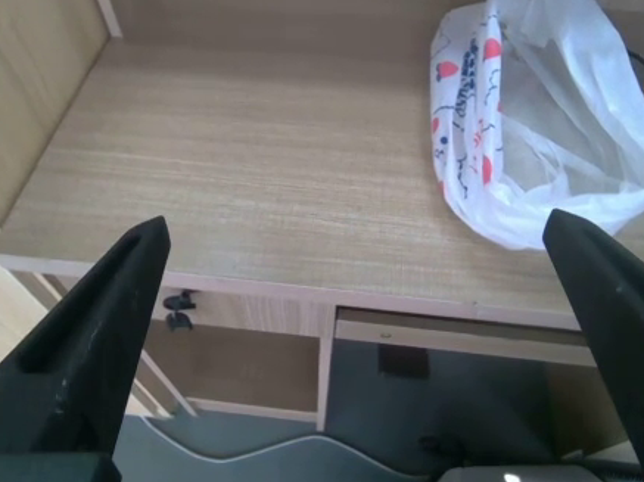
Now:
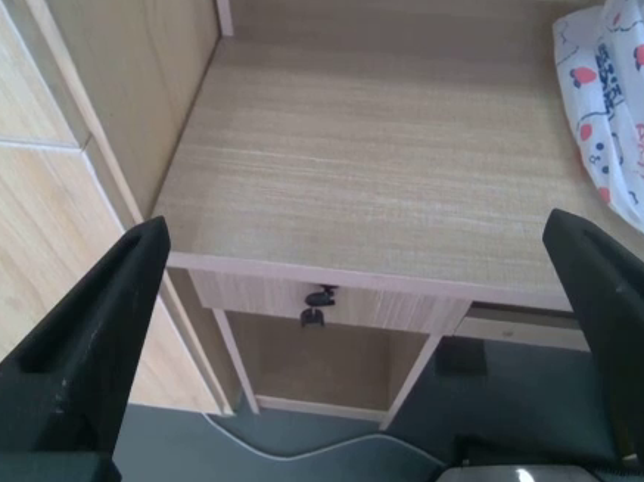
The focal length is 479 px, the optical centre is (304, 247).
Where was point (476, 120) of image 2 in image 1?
[352, 119]
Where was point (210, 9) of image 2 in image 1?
[87, 12]
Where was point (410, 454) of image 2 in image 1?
[346, 455]
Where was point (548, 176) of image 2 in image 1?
[415, 175]
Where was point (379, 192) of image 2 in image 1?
[239, 194]
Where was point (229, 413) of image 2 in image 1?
[165, 415]
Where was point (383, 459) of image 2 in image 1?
[319, 460]
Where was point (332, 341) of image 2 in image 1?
[266, 342]
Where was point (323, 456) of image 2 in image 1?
[258, 457]
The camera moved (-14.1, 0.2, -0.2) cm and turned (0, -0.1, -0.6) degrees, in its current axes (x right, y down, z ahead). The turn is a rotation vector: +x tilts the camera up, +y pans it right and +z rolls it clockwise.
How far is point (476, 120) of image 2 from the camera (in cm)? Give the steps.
Match in image 1: (352, 119)
Lens distortion: small
Corrected for the turn = (352, 119) rotated by (0, 0.1, 0.6) degrees = (354, 119)
Shift in x = 354 - 476 = -122 px
Pixels from centre = 354 - 304 = 50 px
Depth = (focal length · move right - pixels from centre · move ahead) / shift = (479 · (-14.1) - 50 · (-0.2)) / (-122) = (-6753.9 - (-10)) / (-122) = -6743.9 / (-122) = 55.3 cm
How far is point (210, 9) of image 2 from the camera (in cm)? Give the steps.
Match in image 1: (87, 12)
Lens distortion: small
Corrected for the turn = (87, 12) rotated by (0, 0.1, 0.6) degrees = (90, 10)
Shift in x = 90 - 210 = -120 px
Pixels from centre = 90 - 304 = -214 px
Depth = (focal length · move right - pixels from centre · move ahead) / shift = (479 · (-14.1) - (-214) · (-0.2)) / (-120) = (-6753.9 - 42.8) / (-120) = -6796.7 / (-120) = 56.6 cm
